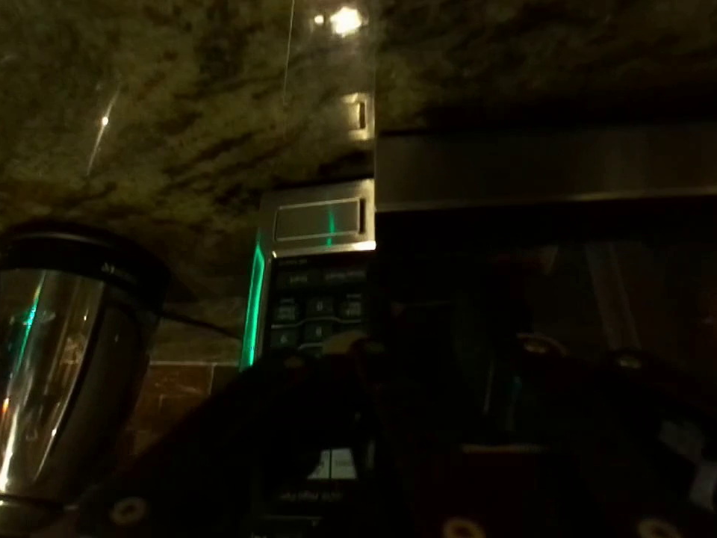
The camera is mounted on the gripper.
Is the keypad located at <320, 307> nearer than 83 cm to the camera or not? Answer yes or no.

yes

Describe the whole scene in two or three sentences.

This is a dim, upside-down-looking view of a kitchen counter, with a mottled stone surface across the top of the picture. A microwave with a button panel fills the middle and right, and a shiny metallic container or appliance stands at the left. Dark gripper parts with round fasteners cover much of the lower part of the view.

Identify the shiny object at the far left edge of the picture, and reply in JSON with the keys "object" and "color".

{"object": "rounded metallic container or appliance", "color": "silver and black"}

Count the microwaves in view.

One microwave

